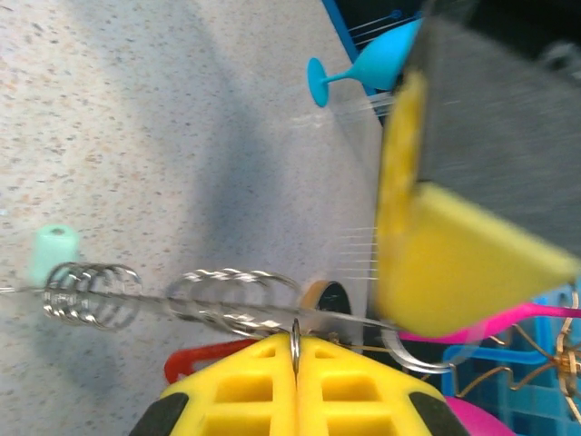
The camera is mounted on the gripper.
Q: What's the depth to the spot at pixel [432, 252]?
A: 7.4 cm
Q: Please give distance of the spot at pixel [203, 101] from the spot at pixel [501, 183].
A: 31.6 cm
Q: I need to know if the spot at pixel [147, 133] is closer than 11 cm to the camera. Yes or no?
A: no
